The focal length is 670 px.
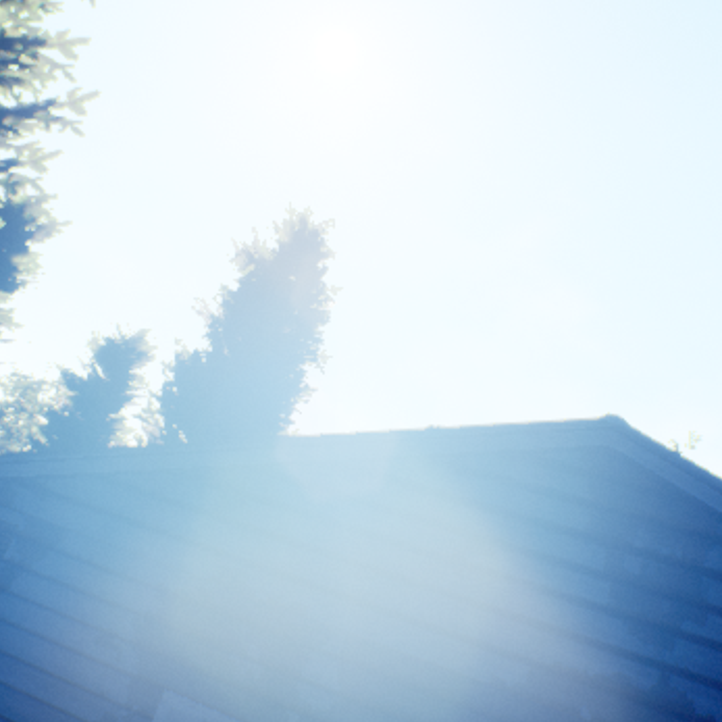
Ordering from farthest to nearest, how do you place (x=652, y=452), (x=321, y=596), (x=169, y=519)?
(x=169, y=519), (x=321, y=596), (x=652, y=452)

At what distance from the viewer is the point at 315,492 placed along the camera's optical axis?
6.25 metres

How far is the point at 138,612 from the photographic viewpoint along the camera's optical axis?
5.98 meters

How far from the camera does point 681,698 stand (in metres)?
5.17

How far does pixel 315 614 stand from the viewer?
5774 mm

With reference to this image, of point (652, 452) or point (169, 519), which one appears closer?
point (652, 452)

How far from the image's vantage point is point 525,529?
5.86 metres

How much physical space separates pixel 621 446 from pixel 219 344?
96.6ft

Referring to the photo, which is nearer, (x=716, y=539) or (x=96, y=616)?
(x=716, y=539)

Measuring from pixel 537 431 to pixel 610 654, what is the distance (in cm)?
182

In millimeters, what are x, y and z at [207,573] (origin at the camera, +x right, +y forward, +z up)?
(-1416, 6051, -1944)

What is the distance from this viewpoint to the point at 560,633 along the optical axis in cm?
547

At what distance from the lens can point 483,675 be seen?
5.41m

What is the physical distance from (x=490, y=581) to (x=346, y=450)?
5.38 feet

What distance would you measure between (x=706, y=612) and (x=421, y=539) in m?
2.30

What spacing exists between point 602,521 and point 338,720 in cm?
276

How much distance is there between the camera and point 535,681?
5343 mm

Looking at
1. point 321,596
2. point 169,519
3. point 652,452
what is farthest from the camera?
point 169,519

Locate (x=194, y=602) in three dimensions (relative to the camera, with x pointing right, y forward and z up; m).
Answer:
(-1.51, 5.95, -2.18)

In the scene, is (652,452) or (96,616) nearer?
(652,452)

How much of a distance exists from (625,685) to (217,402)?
29.9 metres

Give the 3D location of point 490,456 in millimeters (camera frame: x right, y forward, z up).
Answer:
(1176, 6180, -885)

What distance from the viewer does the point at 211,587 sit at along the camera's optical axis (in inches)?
236
